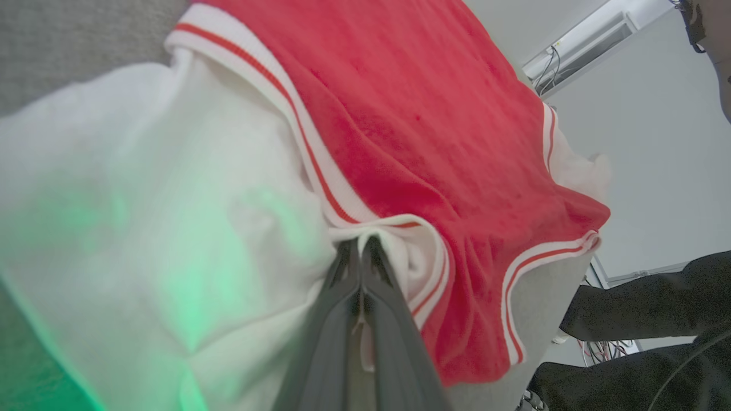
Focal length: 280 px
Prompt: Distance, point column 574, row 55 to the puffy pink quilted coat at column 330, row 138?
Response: I don't see a puffy pink quilted coat.

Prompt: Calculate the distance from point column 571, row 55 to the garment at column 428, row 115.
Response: It's about 131.3 centimetres.

